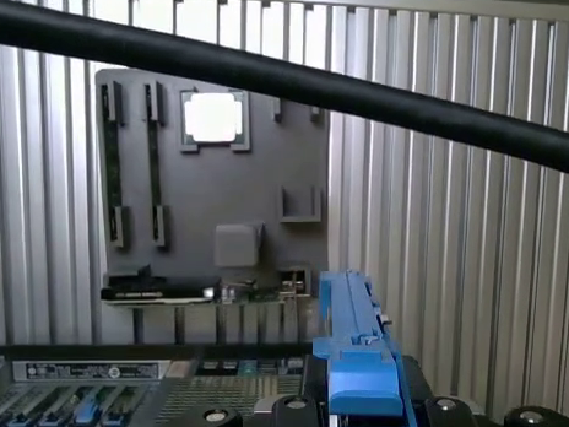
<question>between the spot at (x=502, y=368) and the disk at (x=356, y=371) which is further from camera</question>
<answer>spot at (x=502, y=368)</answer>
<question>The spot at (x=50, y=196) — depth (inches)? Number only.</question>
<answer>18.2</answer>
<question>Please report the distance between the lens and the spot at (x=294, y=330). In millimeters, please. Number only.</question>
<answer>468</answer>
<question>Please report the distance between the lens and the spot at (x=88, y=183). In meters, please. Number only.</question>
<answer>0.463</answer>
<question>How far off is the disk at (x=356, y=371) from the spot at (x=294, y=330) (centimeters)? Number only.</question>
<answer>36.5</answer>
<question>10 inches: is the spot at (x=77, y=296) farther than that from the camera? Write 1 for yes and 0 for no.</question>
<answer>1</answer>
